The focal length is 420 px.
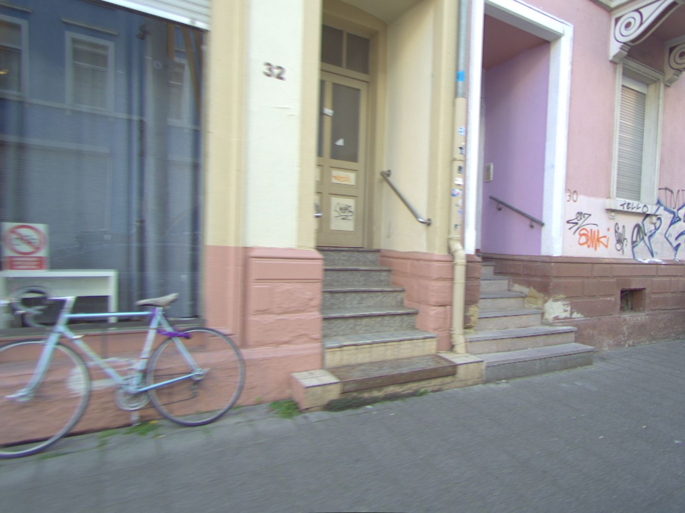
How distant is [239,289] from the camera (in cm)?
341

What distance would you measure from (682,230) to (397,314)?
19.5 feet

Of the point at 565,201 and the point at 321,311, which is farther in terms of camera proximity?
the point at 565,201

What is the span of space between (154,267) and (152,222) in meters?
0.38

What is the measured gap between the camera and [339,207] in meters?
5.21

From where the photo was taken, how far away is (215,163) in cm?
330

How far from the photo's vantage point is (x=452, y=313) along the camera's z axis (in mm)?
4324

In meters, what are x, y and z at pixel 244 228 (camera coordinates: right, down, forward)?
(-0.78, -0.21, 3.42)

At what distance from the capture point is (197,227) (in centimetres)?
358

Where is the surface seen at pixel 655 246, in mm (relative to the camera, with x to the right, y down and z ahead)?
(4987, -145, 6516)

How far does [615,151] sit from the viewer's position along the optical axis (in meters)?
6.23

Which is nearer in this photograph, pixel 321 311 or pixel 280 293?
pixel 280 293

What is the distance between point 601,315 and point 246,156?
517 centimetres

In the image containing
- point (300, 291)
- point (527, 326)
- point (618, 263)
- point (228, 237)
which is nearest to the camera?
point (228, 237)

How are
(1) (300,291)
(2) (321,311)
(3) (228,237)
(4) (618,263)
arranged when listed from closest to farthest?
(3) (228,237), (1) (300,291), (2) (321,311), (4) (618,263)

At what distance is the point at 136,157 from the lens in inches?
148

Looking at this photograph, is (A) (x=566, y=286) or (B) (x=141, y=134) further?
(A) (x=566, y=286)

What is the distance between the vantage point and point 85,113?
351 centimetres

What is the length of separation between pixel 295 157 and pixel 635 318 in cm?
563

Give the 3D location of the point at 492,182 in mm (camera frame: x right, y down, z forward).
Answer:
(2193, -1043, 6079)

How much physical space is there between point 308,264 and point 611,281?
15.5 feet

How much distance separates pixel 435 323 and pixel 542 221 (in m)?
2.22

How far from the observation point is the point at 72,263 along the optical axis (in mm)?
3533
